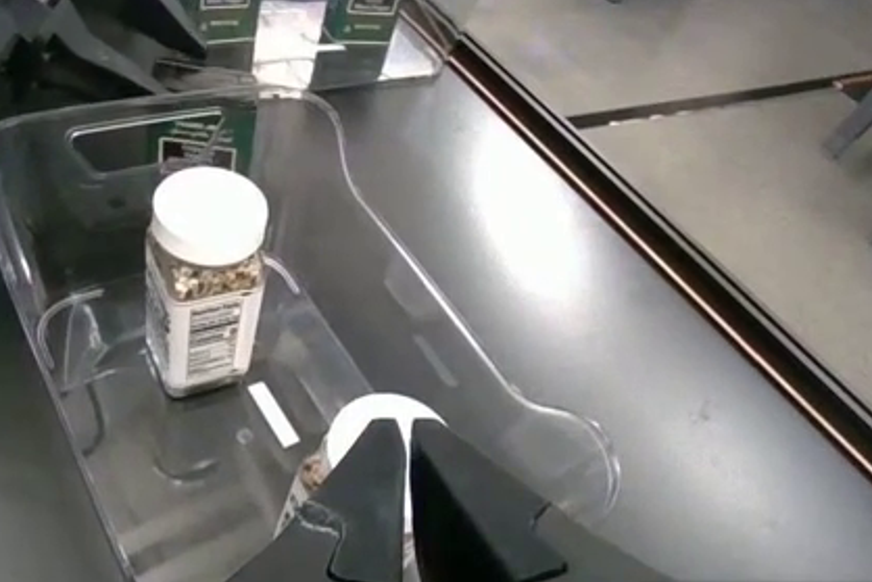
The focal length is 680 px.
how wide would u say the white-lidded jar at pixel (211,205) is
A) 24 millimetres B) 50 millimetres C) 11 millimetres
B
